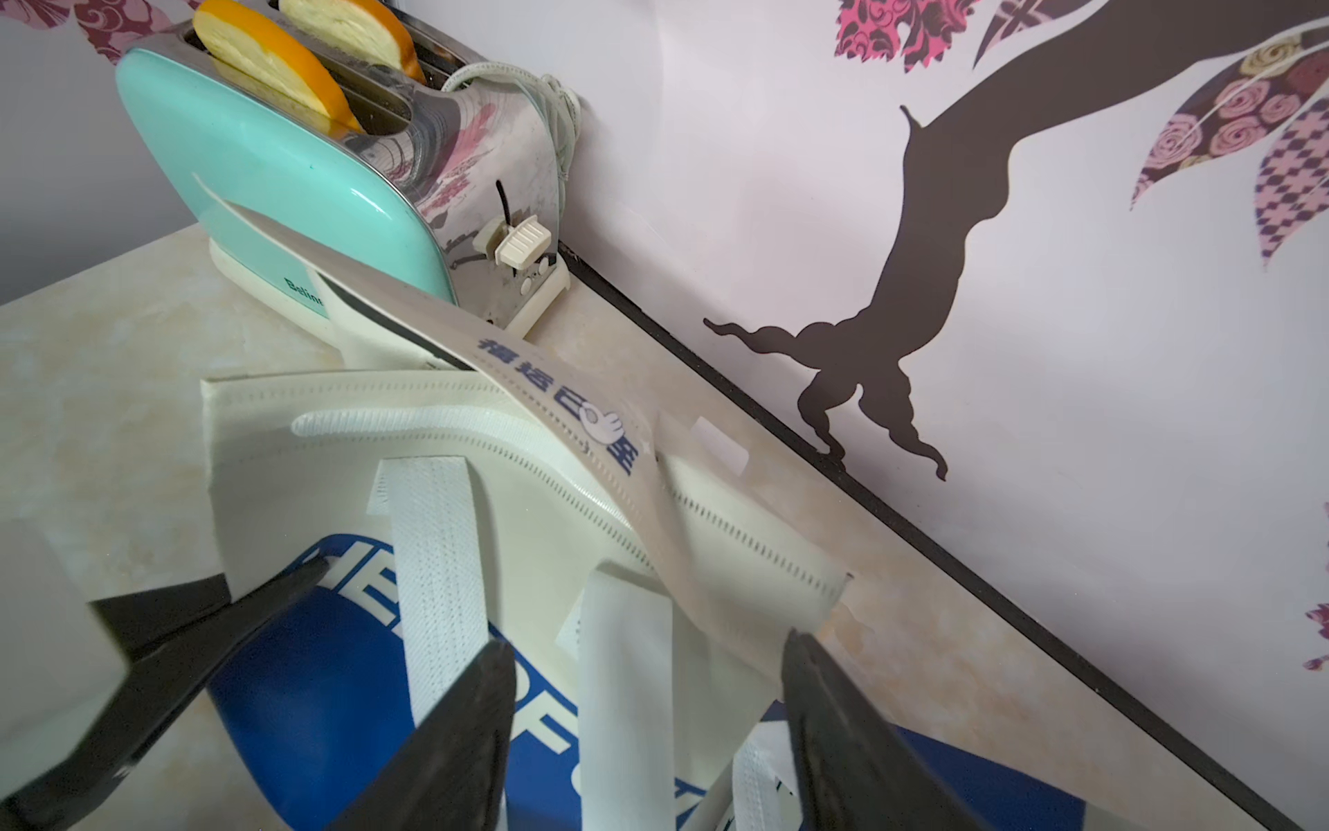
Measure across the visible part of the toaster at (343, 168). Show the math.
True span ≈ 27.7 cm
Opposite edges: (166, 174), (559, 162)
Apparent span = sqrt((559 - 166)^2 + (174 - 162)^2) = 393 px
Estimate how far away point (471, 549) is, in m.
0.149
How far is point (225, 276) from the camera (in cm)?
42.4
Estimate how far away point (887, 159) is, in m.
0.301
